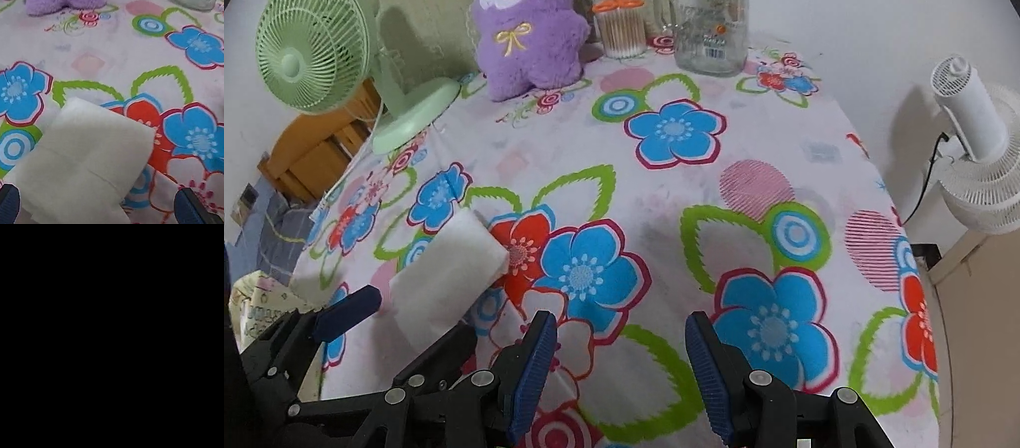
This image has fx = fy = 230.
### Camera distance of the flowered tablecloth at x=93, y=60?
A) 22.7 centimetres B) 36.4 centimetres C) 14.1 centimetres D) 8.8 centimetres
A)

### Calculate the distance from the flowered tablecloth at x=93, y=60 to the folded white cloth at x=85, y=164.
A) 12.6 centimetres B) 20.4 centimetres
A)

### Looking at this photo, is the spot at x=149, y=60 or the folded white cloth at x=85, y=164 farther from where the picture was taken?
A) the spot at x=149, y=60 B) the folded white cloth at x=85, y=164
A)

### Using depth, how far is the spot at x=203, y=108 from the spot at x=90, y=137?
A) 2.0 centimetres B) 3.5 centimetres C) 10.9 centimetres D) 6.2 centimetres
C)

### In terms of distance from the camera, does the spot at x=90, y=137 exceed the spot at x=153, y=83?
A) Yes B) No
B)

### Judging from the image, how far is the spot at x=30, y=19 from the spot at x=86, y=74?
A) 23.1 centimetres B) 6.0 centimetres C) 9.4 centimetres D) 14.7 centimetres
D)

